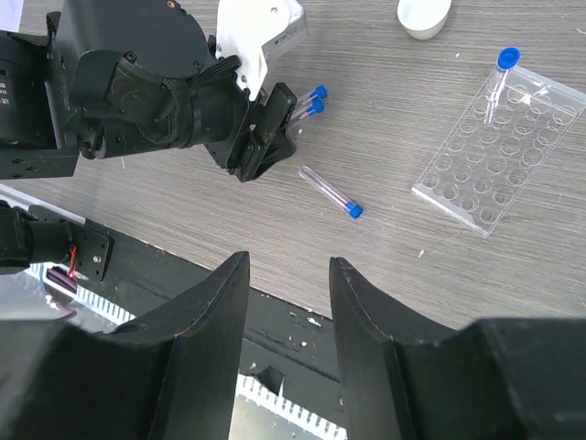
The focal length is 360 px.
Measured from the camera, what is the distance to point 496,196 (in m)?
0.324

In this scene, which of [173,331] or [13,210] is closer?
[173,331]

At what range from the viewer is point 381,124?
0.367m

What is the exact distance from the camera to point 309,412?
0.396 m

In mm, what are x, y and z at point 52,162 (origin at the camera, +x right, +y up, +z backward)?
(-149, 35, -218)

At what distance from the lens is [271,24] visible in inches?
9.62

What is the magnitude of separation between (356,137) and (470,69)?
122mm

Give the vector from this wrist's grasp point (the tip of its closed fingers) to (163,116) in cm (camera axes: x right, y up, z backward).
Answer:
(-8.0, 8.3, -7.5)

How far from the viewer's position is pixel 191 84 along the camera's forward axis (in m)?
0.206

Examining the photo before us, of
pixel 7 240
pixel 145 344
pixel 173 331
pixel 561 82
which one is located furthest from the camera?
pixel 7 240

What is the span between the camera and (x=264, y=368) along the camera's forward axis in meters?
0.417

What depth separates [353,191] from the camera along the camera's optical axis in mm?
379

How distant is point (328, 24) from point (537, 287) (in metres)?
0.335

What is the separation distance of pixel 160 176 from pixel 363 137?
10.96 inches

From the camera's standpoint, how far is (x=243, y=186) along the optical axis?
43.4 centimetres

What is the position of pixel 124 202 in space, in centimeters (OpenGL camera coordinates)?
(-24.6, 2.5, -51.5)

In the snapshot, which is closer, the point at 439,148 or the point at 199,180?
the point at 439,148

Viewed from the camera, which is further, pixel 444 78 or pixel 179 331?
pixel 444 78

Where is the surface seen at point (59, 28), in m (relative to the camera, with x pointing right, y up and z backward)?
(-0.131, 0.106, -0.198)

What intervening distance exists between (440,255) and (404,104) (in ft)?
0.502

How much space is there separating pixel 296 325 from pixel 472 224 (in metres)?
0.213

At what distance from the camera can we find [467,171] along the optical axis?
334 millimetres

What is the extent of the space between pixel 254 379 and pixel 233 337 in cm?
35.0

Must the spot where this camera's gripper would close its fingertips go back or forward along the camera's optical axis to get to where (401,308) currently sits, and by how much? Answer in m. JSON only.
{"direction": "back", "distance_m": 0.060}

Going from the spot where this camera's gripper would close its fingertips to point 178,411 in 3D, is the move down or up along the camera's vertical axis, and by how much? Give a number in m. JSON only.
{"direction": "down", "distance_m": 0.017}

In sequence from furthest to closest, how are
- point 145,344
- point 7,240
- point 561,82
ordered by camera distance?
point 7,240 → point 561,82 → point 145,344

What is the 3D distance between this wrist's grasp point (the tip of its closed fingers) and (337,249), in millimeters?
242
